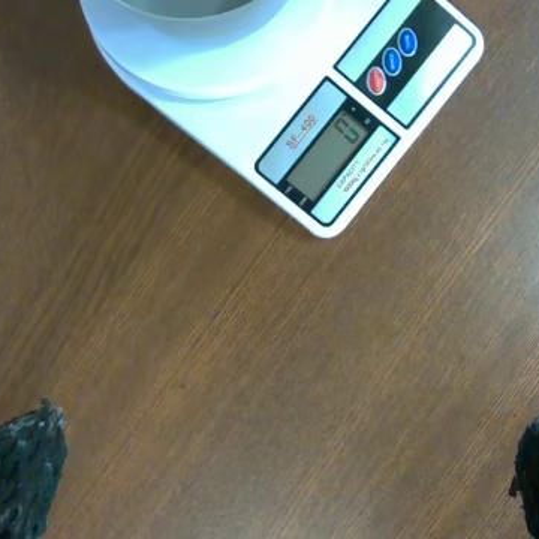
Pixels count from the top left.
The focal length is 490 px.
[request] Relative to my gripper, is the scale at 328,120 on the left or the right?
[reply] Right.
[request] For pointing straight at the scale at 328,120, is the needed shift up or down in the camera frame?
[reply] Up.
[request] What's the along-axis gap between the gripper tips and the scale at 328,120? A rough figure will do.
[reply] ~9 inches.
